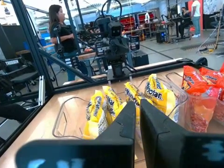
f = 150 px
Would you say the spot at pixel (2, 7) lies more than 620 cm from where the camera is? No
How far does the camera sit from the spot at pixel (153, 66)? 79.3 cm
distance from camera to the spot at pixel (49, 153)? 3.6 cm
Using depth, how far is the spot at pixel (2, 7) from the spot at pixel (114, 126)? 416.3 cm
